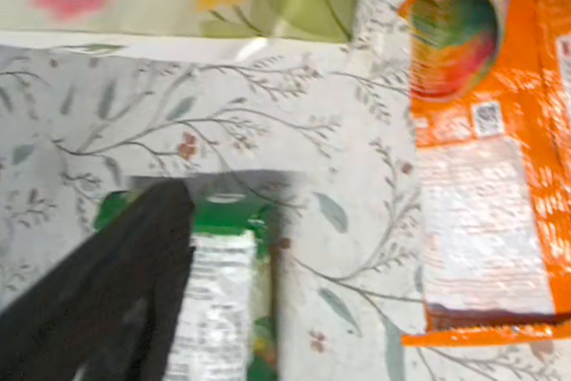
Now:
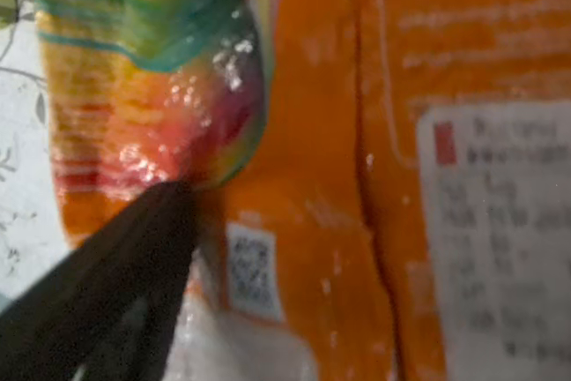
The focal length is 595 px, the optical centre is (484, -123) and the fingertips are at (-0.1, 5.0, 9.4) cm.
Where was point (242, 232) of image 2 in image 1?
[481, 105]
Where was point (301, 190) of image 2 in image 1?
[514, 76]
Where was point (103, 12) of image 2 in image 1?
[430, 30]
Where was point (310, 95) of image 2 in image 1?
[519, 41]
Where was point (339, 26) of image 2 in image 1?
[529, 18]
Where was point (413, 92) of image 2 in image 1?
[554, 33]
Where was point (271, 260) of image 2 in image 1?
[497, 110]
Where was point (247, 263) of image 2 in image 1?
[485, 116]
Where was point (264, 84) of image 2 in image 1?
[498, 43]
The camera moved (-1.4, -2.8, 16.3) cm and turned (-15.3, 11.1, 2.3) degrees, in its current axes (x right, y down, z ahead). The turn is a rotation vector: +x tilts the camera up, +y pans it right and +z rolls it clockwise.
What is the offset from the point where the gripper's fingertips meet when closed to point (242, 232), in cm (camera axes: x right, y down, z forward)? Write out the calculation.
Match in image 1: (481, 105)
Lens distortion: small
With the camera's turn undone = (481, 105) rotated by (15.3, -11.1, -2.3) degrees = (373, -60)
Disparity in y = -60 - 232 = -292 px
Pixels from centre = -60 - (-123) = 63 px
Depth = (focal length * move down - pixels from centre * move ahead) / disparity = (595 * (-2.8) - 63 * 16.3) / (-292) = (-1666 - 1026.9) / (-292) = -2692.9 / (-292) = 9.2 cm
Right of the camera ≈ -3.8 cm
Down from the camera ≈ 5.2 cm
Offset = (right, down, depth) - fingertips = (-3.8, 5.2, 9.2) - (-0.1, 5.0, 9.4) = (-3.7, 0.2, -0.2) cm
Is that point where the fingertips would close? maybe
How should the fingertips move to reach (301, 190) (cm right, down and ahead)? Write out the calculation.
Match in image 1: (514, 76)
Lens distortion: small
With the camera's turn undone = (514, 76) rotated by (15.3, -11.1, -2.3) degrees = (403, -88)
Disparity in y = -88 - 190 = -278 px
Pixels from centre = -88 - (-123) = 35 px
Depth = (focal length * move down - pixels from centre * move ahead) / disparity = (595 * (-2.8) - 35 * 16.3) / (-278) = (-1666 - 570.5) / (-278) = -2236.5 / (-278) = 8.0 cm
Right of the camera ≈ -2.5 cm
Down from the camera ≈ 4.0 cm
Offset = (right, down, depth) - fingertips = (-2.5, 4.0, 8.0) - (-0.1, 5.0, 9.4) = (-2.4, -1.0, -1.4) cm
Is that point where the fingertips would close? maybe
